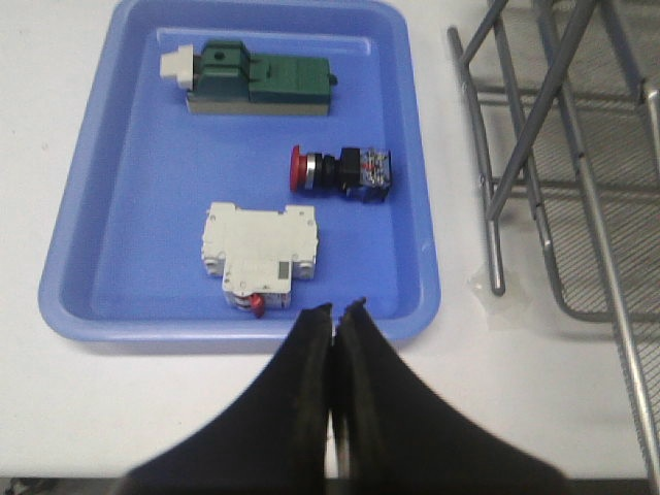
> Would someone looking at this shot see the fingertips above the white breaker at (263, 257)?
No.
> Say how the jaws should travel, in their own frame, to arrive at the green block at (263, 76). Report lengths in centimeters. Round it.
Go 5 cm left, 4 cm up and 33 cm forward.
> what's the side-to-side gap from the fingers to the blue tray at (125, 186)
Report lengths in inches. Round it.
6 in left, roughly.
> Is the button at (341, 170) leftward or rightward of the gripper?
I'm going with right.
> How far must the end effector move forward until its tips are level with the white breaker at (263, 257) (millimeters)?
Still 209 mm.
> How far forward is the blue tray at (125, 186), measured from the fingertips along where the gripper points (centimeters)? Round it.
Approximately 27 cm.
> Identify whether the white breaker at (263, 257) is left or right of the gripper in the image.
I'd say left.
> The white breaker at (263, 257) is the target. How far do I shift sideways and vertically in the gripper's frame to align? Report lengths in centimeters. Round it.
It's 4 cm left and 6 cm down.
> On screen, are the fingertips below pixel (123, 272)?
Yes.
